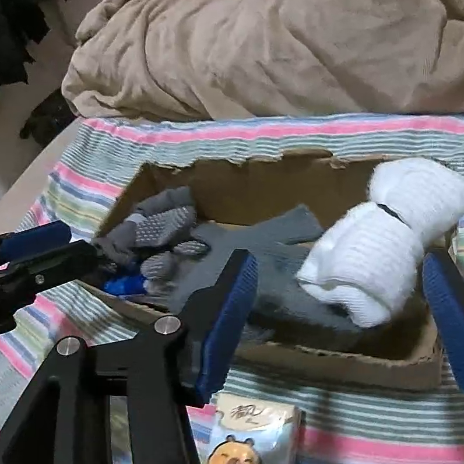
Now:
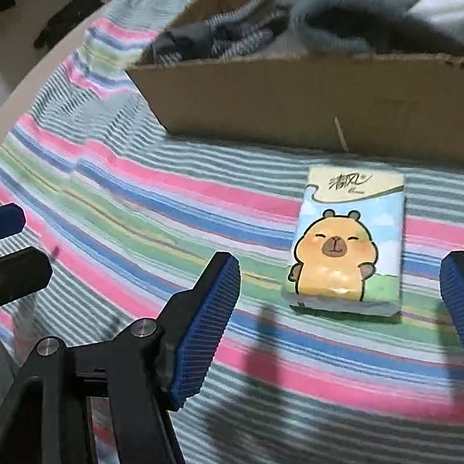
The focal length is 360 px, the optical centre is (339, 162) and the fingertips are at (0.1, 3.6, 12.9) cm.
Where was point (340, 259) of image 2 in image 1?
out of view
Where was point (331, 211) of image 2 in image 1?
[232, 437]
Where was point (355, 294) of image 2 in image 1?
out of view
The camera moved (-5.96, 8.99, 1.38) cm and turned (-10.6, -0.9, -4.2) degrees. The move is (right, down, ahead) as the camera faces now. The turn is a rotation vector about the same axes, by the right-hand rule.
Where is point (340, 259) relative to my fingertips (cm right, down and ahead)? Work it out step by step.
Same point in image 1: out of view, so can't triangulate
Depth ≈ 13.6 cm
Right of the camera = (x - centre x) · depth / focal length = (340 - 339) · 13.6 / 360 = 0.0 cm
Down from the camera = (y - centre y) · depth / focal length = (259 - 162) · 13.6 / 360 = 3.7 cm
From the fingertips = (right, down, depth) - fingertips = (0.0, 3.7, 13.6) - (0.1, 3.6, 12.9) = (-0.1, 0.1, 0.7) cm
Between the fingers? maybe
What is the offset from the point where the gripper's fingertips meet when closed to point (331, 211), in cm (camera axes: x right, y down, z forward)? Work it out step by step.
Same point in image 1: (232, 437)
Lens distortion: too large to triangulate
Depth ≈ 15.1 cm
Right of the camera = (x - centre x) · depth / focal length = (331 - 339) · 15.1 / 360 = -0.3 cm
Down from the camera = (y - centre y) · depth / focal length = (211 - 162) · 15.1 / 360 = 2.1 cm
From the fingertips = (right, down, depth) - fingertips = (-0.3, 2.1, 15.1) - (0.1, 3.6, 12.9) = (-0.4, -1.5, 2.2) cm
Between the fingers? no
